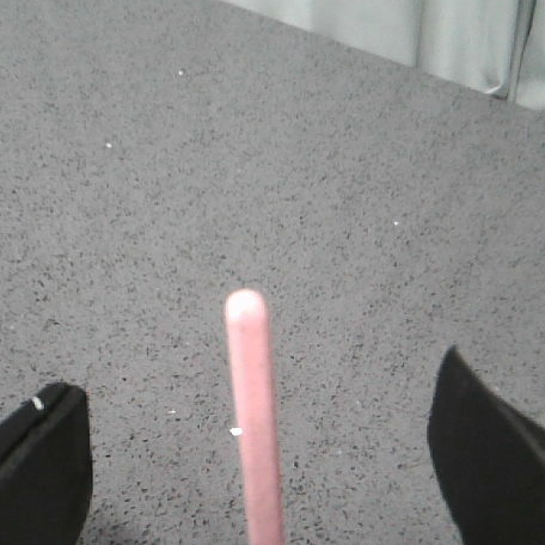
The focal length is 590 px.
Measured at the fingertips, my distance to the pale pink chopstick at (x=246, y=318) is 28 mm.
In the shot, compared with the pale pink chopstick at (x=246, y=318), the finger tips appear lower.
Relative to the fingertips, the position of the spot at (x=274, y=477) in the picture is lower.
